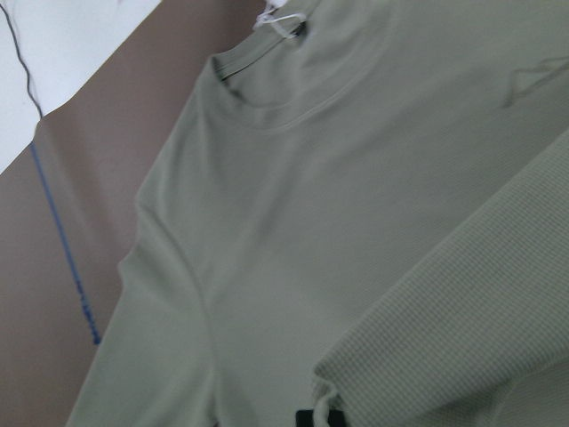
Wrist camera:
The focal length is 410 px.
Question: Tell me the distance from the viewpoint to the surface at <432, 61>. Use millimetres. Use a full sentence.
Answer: The surface at <432, 61> lies at roughly 298 millimetres from the camera.

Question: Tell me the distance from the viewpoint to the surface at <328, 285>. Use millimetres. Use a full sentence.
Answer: The surface at <328, 285> lies at roughly 335 millimetres from the camera.

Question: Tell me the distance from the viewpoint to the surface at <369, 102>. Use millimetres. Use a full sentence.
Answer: The surface at <369, 102> lies at roughly 321 millimetres from the camera.

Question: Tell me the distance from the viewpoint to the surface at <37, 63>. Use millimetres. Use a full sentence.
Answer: The surface at <37, 63> lies at roughly 712 millimetres from the camera.

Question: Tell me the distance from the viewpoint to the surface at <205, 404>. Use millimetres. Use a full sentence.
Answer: The surface at <205, 404> lies at roughly 402 millimetres from the camera.

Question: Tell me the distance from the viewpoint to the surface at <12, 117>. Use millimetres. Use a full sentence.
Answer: The surface at <12, 117> lies at roughly 751 millimetres from the camera.

